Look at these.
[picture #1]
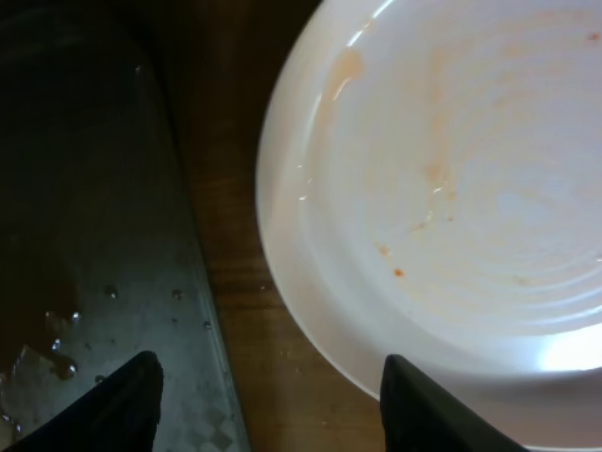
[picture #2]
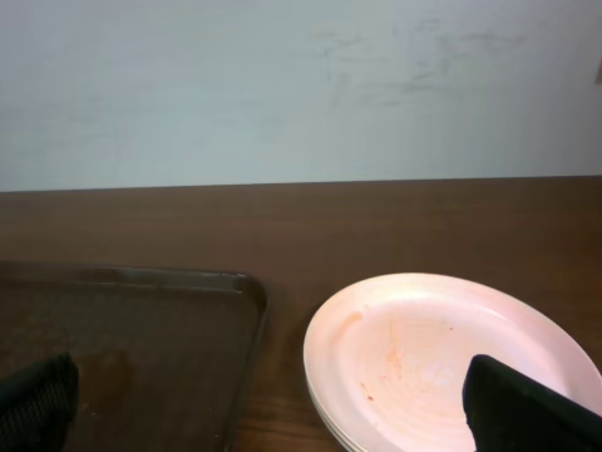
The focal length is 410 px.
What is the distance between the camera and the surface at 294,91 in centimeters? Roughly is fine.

Roughly 56 centimeters

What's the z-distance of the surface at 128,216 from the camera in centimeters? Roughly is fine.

Roughly 56 centimeters

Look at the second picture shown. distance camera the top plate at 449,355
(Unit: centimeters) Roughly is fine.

Roughly 31 centimeters

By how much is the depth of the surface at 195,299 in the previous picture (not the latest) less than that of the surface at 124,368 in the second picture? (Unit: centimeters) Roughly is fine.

11 centimeters

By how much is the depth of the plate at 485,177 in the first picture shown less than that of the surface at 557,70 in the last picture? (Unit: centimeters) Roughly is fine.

39 centimeters

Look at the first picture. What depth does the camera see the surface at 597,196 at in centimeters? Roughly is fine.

Roughly 15 centimeters

